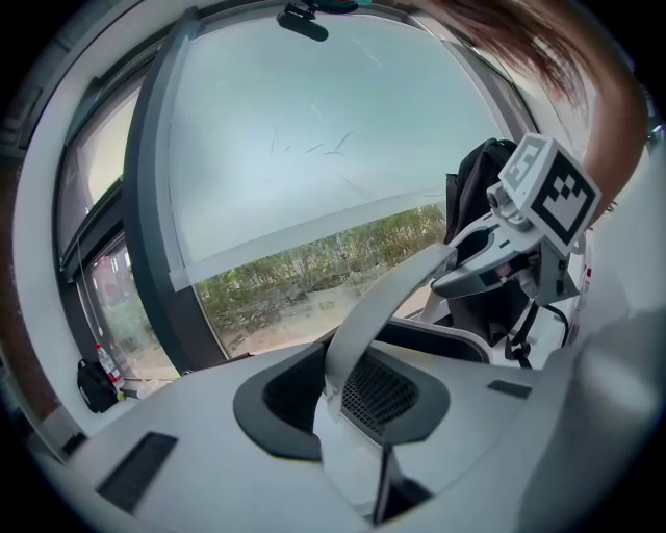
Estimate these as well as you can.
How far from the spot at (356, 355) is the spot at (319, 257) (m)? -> Roughly 0.344 m.
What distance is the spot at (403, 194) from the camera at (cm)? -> Roughly 40.1 cm.
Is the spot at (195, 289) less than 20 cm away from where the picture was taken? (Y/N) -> N.
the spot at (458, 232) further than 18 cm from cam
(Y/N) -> Y.
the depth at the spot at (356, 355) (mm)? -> Roughly 87 mm.
